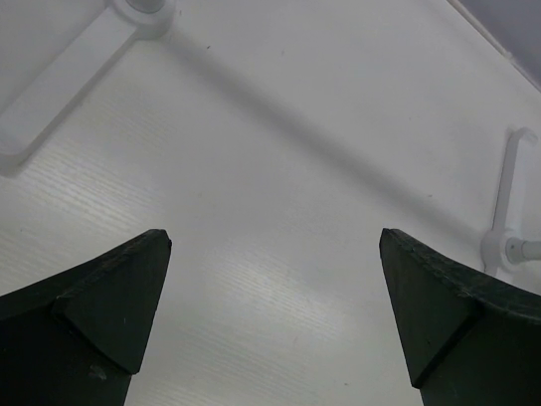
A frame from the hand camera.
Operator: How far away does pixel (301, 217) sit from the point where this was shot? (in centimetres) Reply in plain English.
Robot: Looks like 40.5 cm.
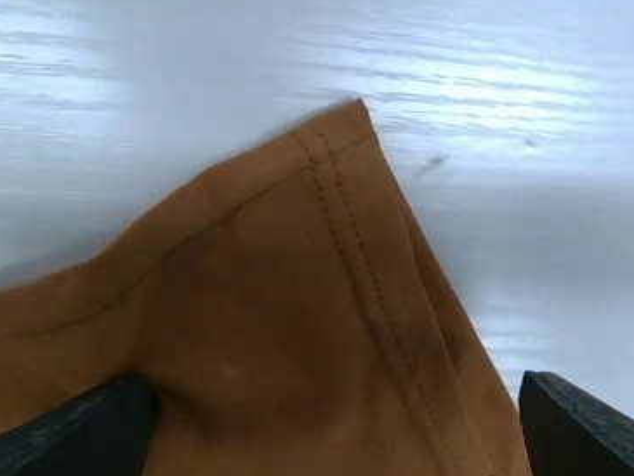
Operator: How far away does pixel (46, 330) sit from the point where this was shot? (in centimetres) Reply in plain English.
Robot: Looks like 13.8 cm.
